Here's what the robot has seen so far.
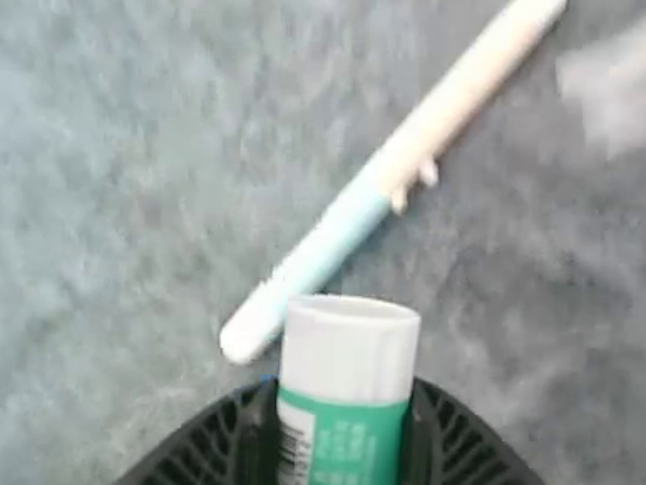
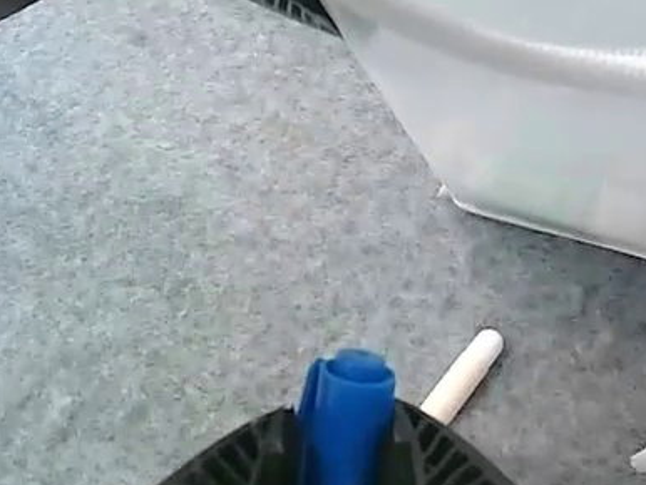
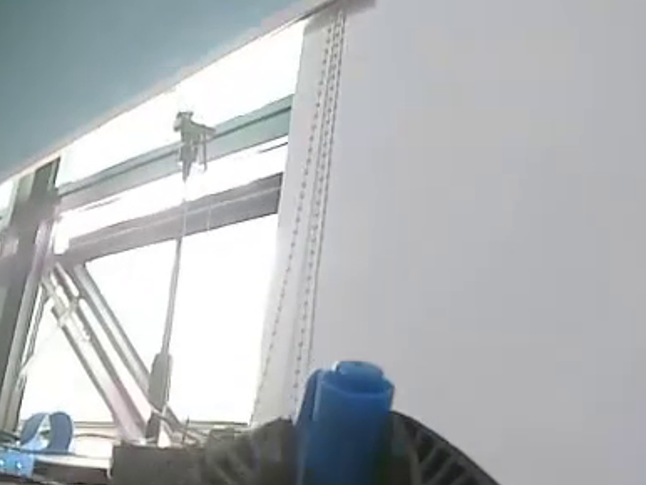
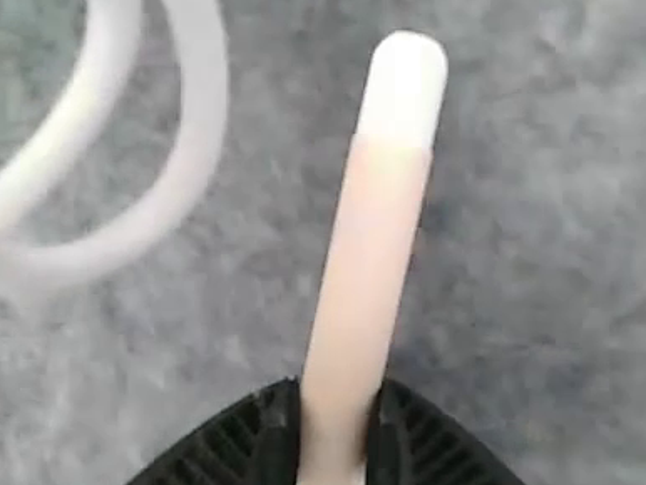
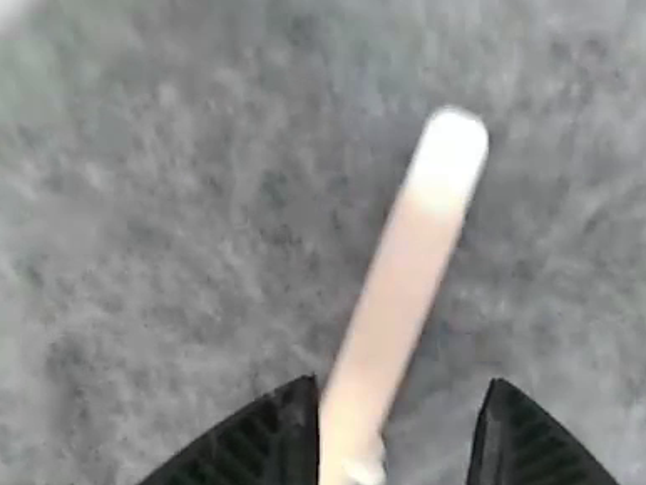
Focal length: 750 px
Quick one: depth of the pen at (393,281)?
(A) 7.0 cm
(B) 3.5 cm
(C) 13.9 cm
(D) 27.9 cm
C
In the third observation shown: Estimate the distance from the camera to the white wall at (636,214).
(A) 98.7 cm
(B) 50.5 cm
B
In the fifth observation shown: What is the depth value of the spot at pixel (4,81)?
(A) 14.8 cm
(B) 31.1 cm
A
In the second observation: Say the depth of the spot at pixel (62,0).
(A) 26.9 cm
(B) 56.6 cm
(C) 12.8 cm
B
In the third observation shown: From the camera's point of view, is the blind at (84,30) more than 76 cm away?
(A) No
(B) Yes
B
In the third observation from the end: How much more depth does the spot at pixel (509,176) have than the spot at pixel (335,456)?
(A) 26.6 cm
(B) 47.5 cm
B
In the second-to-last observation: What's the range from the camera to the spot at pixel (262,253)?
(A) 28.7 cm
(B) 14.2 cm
B
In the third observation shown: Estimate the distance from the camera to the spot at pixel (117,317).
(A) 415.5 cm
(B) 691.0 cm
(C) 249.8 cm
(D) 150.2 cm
D
